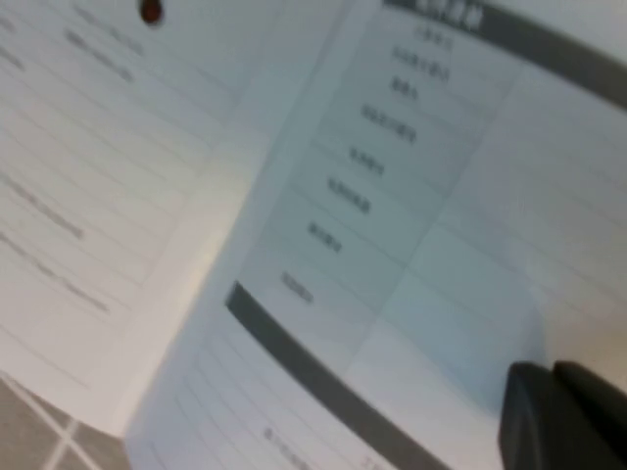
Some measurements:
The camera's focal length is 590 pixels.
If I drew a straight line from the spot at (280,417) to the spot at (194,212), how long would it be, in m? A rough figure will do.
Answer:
0.06 metres
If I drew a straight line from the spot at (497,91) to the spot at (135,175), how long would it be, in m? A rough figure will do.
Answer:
0.10 metres
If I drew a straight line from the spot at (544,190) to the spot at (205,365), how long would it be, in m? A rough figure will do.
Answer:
0.10 metres
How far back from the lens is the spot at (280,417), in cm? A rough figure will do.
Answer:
16 centimetres
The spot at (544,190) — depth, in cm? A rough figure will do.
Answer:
13 centimetres
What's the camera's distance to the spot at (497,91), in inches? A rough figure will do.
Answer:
5 inches
